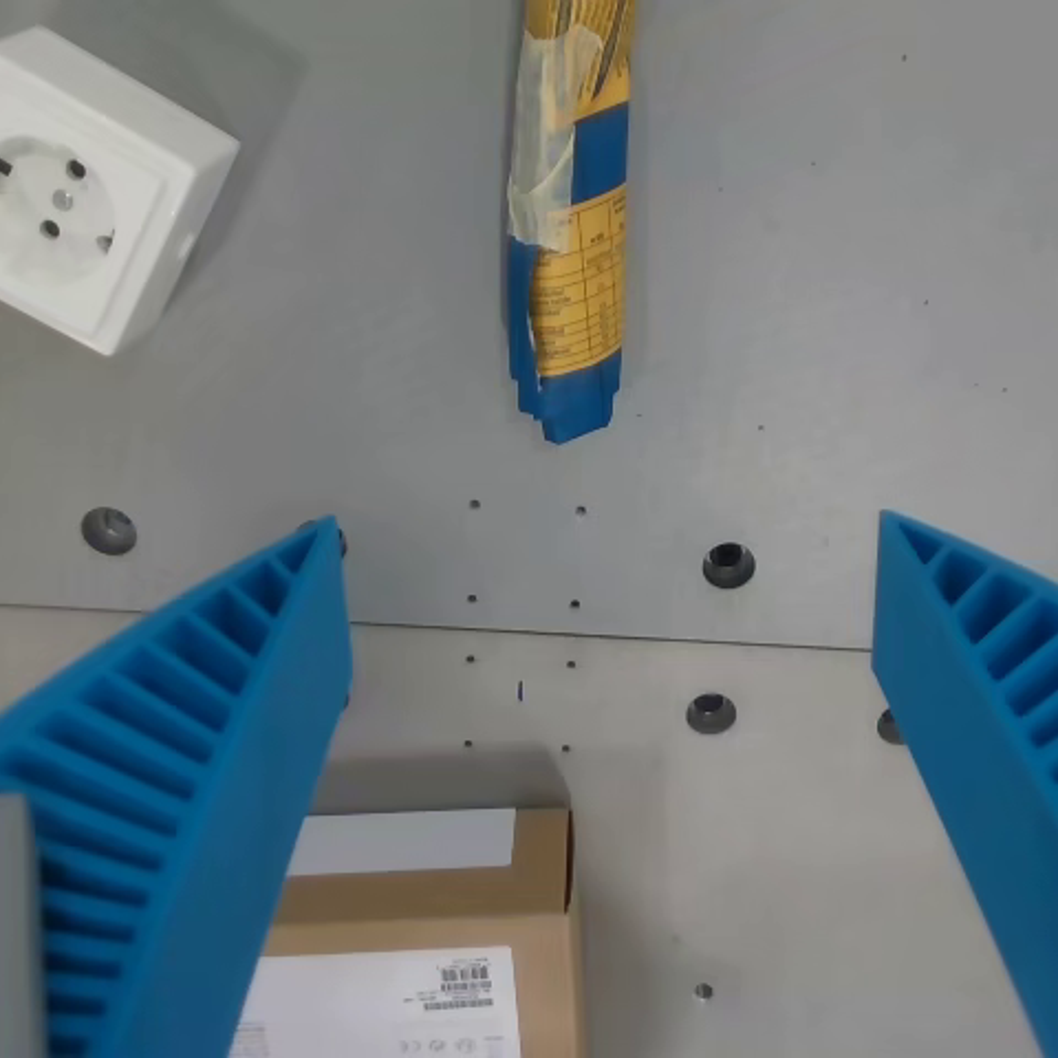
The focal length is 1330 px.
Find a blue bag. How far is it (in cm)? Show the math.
Location: (567, 221)
Edge pixels: (507, 219), (626, 223)
Size in pixels = sqrt((626 - 507)**2 + (223 - 219)**2) = 119 px
Physical size ~ 3.5 cm
Depth = focal length * physical size / size in pixels = 1330 * 3.5 / 119 = 39.1 cm
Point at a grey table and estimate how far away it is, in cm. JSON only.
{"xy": [953, 287], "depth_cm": 41.8}
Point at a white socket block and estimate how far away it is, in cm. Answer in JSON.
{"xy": [71, 188], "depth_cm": 36.8}
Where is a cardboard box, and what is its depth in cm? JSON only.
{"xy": [435, 926], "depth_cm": 44.5}
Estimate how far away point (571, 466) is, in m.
0.443
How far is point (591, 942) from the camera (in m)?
0.531
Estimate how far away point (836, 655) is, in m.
0.475
